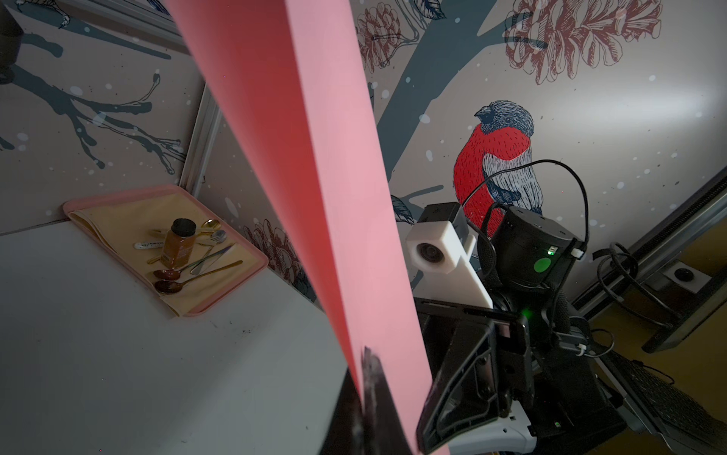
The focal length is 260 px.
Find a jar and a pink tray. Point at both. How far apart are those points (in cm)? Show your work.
Jar: pixel (180, 239), depth ≈ 53.5 cm
Pink tray: pixel (134, 195), depth ≈ 66.0 cm
Offset across the image ≈ 23.0 cm
Depth offset = 66.0 - 53.5 = 12.5 cm
Total distance = √(offset across the image² + depth offset²) = √(23.0² + 12.5²) = 26.2 cm
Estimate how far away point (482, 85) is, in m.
0.526
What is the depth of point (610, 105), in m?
0.478
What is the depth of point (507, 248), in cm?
25.1
